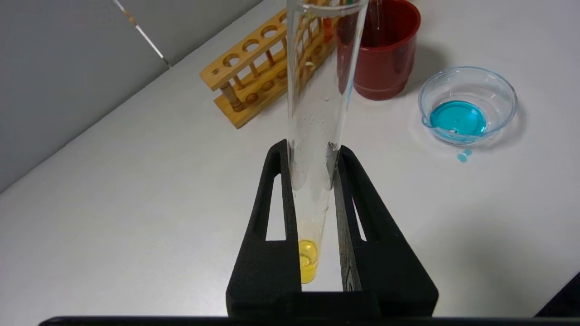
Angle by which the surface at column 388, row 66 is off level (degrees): 87 degrees
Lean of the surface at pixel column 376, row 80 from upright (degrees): 3 degrees
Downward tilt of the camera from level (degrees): 59 degrees
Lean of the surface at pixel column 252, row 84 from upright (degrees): 90 degrees
